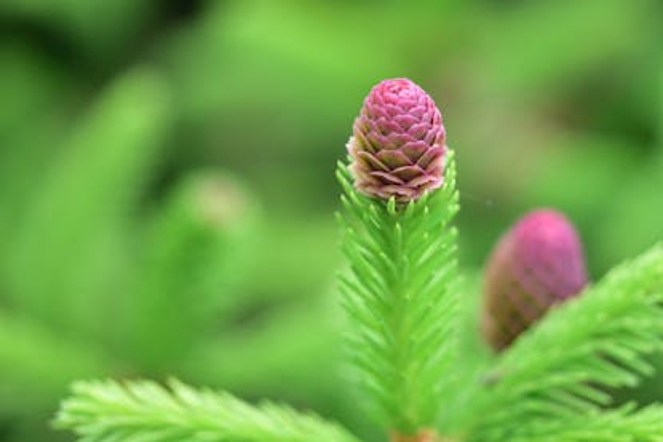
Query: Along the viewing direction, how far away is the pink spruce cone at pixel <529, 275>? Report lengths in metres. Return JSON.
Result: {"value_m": 0.36}
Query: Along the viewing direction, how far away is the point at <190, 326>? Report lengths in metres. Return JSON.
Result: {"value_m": 0.45}
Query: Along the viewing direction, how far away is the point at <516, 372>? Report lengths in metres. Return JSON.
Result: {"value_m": 0.34}
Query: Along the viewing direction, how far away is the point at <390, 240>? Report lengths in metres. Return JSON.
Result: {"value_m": 0.32}
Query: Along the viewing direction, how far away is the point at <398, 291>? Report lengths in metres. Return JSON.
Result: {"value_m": 0.33}
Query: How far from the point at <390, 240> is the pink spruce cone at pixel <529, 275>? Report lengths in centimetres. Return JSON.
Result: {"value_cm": 5}
